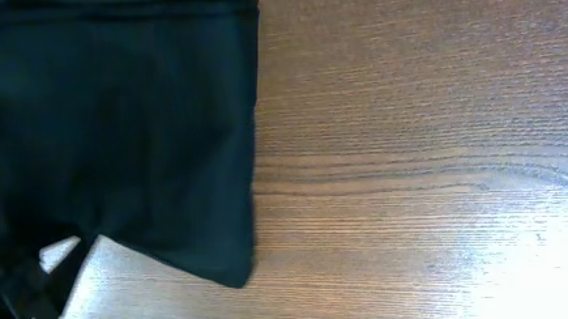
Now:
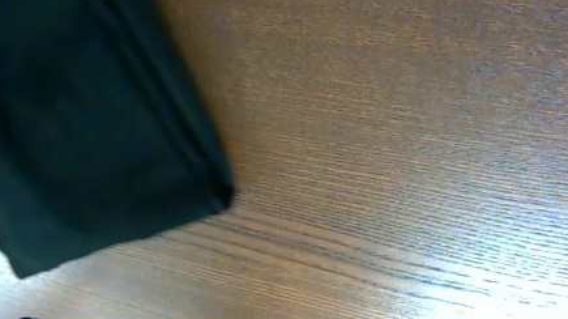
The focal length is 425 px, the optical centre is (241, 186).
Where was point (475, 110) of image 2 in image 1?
[327, 20]
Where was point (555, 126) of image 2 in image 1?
[388, 14]
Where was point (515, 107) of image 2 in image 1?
[354, 9]
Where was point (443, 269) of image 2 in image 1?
[351, 163]
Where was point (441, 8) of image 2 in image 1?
out of view
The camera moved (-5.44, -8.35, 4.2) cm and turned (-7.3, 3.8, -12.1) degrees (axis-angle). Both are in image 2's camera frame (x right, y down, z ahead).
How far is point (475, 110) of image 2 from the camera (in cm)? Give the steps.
Same point in image 1: (327, 20)
Lens distortion: small
Corrected for the turn = (327, 20) rotated by (7.3, -3.8, 12.1) degrees = (342, -22)
Disparity in x = 342 - 475 = -133 px
Pixels from centre = 342 - 241 = 101 px
Depth = (focal length * move right - pixels from centre * move ahead) / disparity = (425 * (-5.44) - 101 * 4.2) / (-133) = (-2312 - 424.2) / (-133) = -2736.2 / (-133) = 20.6 cm
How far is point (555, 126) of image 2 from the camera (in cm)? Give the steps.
Same point in image 1: (388, 14)
Lens distortion: small
Corrected for the turn = (388, 14) rotated by (7.3, -3.8, 12.1) degrees = (404, -13)
Disparity in x = 404 - 555 = -151 px
Pixels from centre = 404 - 241 = 163 px
Depth = (focal length * move right - pixels from centre * move ahead) / disparity = (425 * (-5.44) - 163 * 4.2) / (-151) = (-2312 - 684.6) / (-151) = -2996.6 / (-151) = 19.8 cm
